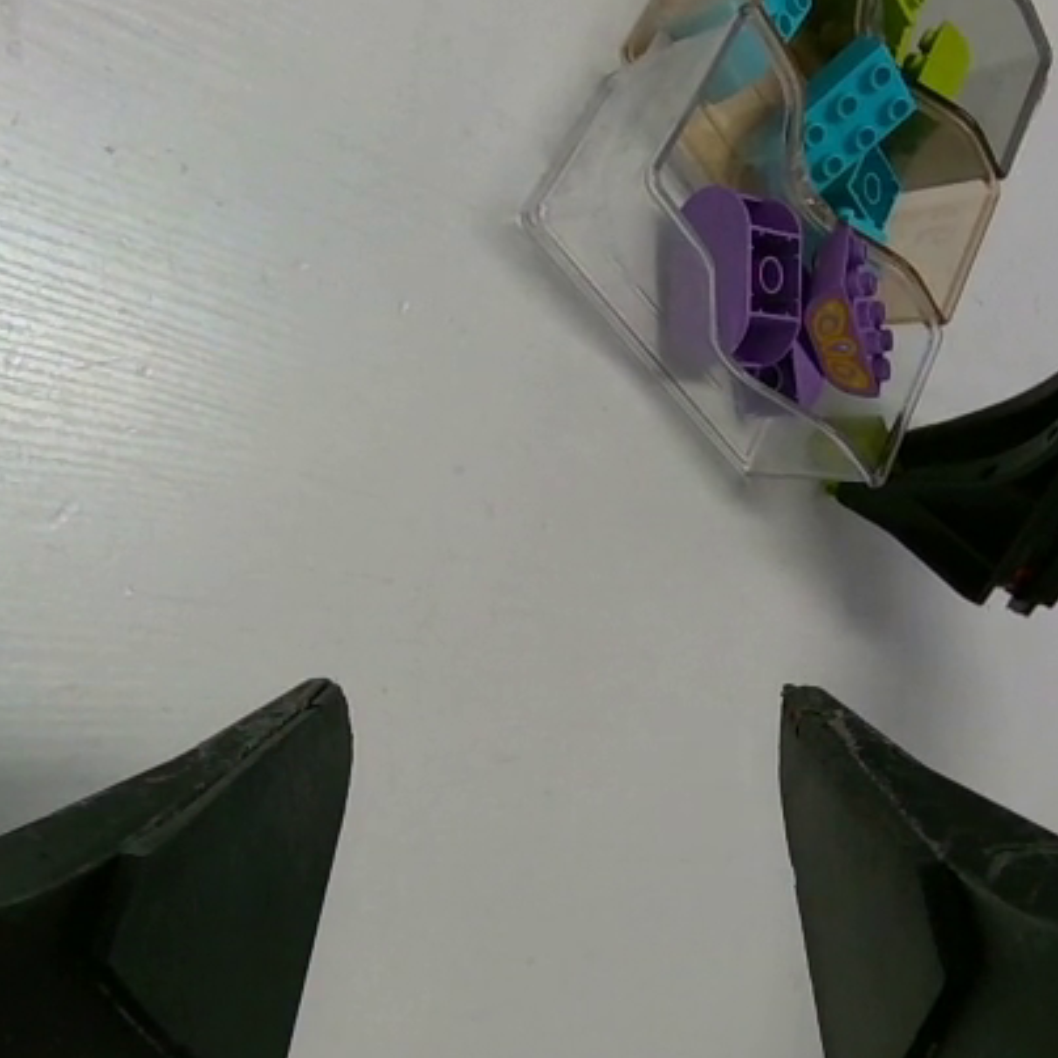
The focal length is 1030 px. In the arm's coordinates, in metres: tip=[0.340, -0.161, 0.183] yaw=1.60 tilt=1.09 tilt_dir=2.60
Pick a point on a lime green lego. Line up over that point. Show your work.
Lime green lego: at (941, 58)
Going straight down, the gripper lands at: (118, 635)
Offset right in the image: about 0.341 m
Offset up in the image: about 0.244 m
Image right, in the arm's axes = (cos(yaw), sin(yaw)) = (cos(1.60), sin(1.60)) = (-0.029, 1.000)
Image up, in the arm's axes = (-sin(yaw), cos(yaw)) = (-1.000, -0.029)
Move = offset right * image right + offset up * image up = 0.341 * (-0.029, 1.000) + 0.244 * (-1.000, -0.029) = (-0.254, 0.334) m
Target = tip + move = (0.340, -0.161) + (-0.254, 0.334) = (0.086, 0.173) m
Distance to move = sqrt((-0.254)^2 + 0.334^2) = 0.420 m
Lined up already (within 0.02 m)? 0.420 >= 0.02, so no
